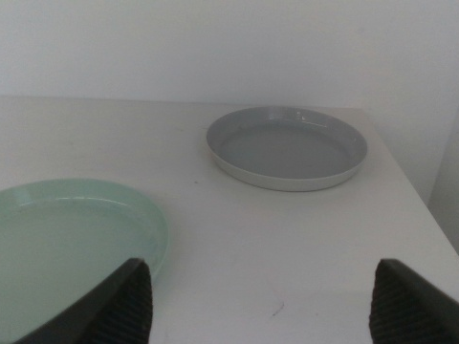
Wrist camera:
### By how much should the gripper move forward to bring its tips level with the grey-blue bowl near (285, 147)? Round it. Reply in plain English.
40 cm from the fingertips.

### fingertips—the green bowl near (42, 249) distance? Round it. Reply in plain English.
About 28 cm.

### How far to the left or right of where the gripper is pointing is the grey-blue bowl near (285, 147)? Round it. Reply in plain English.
Probably 4 cm to the right.

